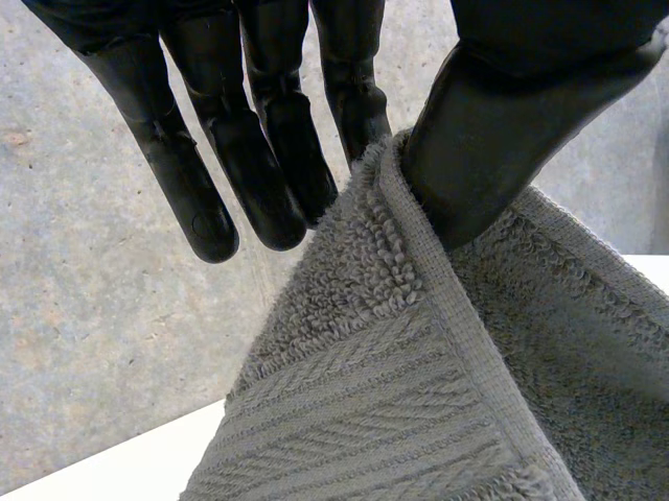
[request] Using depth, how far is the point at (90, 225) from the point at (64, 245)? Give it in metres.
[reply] 0.039
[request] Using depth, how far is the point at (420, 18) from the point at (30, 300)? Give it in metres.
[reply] 0.769
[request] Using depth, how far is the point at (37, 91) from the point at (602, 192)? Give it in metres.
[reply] 1.141
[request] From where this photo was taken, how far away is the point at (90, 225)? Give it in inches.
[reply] 20.8
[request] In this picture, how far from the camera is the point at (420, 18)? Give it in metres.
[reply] 0.753
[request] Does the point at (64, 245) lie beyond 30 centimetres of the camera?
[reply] Yes.
